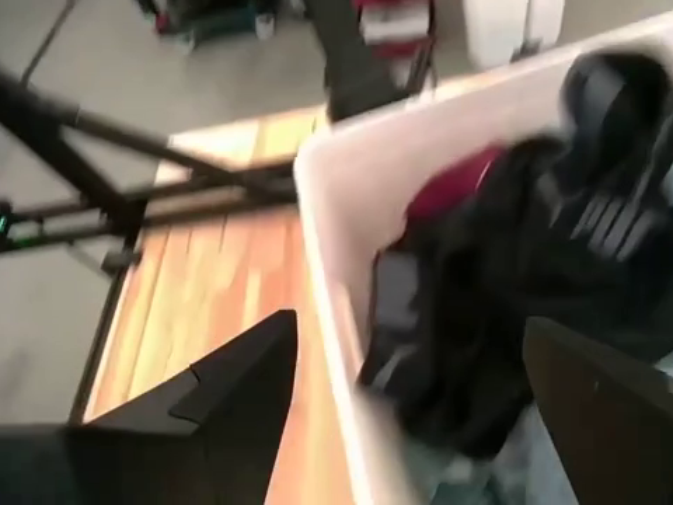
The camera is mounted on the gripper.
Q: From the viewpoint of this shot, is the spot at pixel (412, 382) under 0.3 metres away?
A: Yes.
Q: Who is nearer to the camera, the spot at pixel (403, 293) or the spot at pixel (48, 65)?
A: The spot at pixel (403, 293).
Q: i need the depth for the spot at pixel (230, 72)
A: About 2.287 metres.
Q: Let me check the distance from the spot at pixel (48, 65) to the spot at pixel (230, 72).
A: About 1.339 metres.
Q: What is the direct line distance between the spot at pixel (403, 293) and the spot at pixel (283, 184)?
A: About 0.383 metres.
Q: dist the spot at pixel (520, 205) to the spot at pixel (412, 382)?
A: About 0.120 metres.
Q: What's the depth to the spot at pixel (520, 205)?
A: About 0.259 metres.
